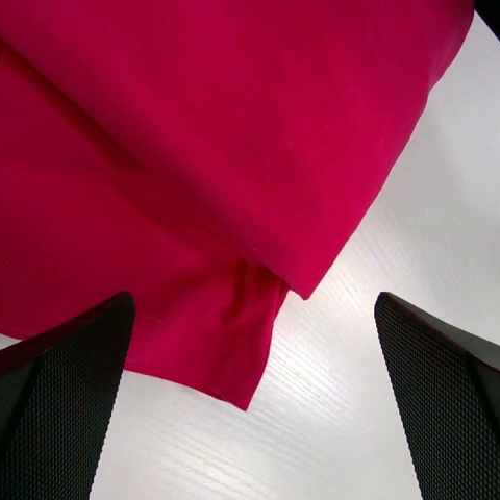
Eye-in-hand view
Question: After going 8.8cm forward, am I still short of the crimson cloth located at [236, 179]?
A. Yes B. No
Answer: B. No

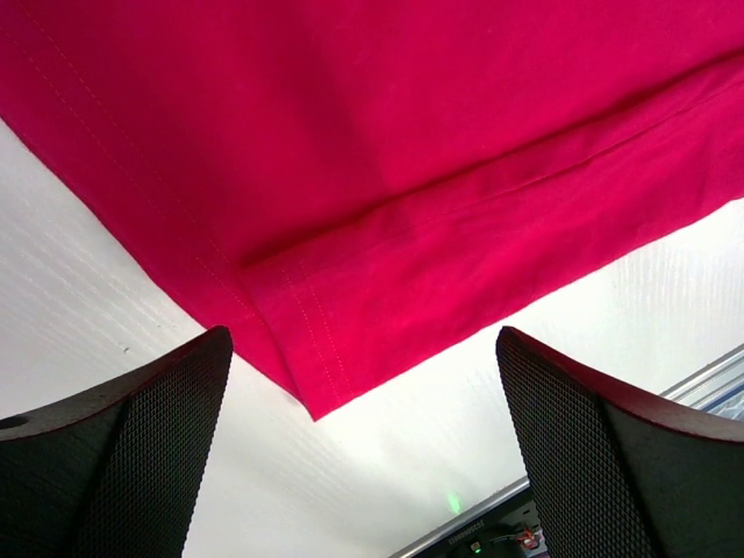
Question: After going 2cm forward, am I still short of the crimson cloth located at [352, 180]?
A. Yes B. No
Answer: A. Yes

